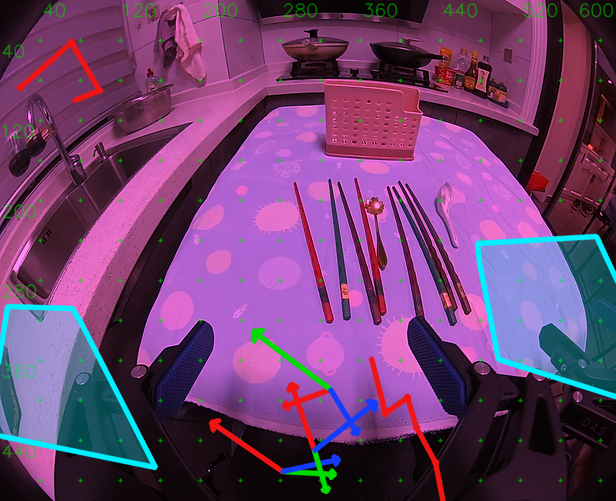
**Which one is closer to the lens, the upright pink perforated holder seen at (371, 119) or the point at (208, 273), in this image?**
the point at (208, 273)

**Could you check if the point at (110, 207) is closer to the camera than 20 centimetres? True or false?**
false

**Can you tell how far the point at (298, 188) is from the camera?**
36.8 centimetres

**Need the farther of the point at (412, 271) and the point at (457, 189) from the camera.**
the point at (457, 189)

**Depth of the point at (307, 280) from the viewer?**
25.9 centimetres

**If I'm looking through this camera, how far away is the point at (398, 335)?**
21.1 centimetres

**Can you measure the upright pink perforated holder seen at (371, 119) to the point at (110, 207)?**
47.7 centimetres

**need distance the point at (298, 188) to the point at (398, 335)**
26.2 centimetres

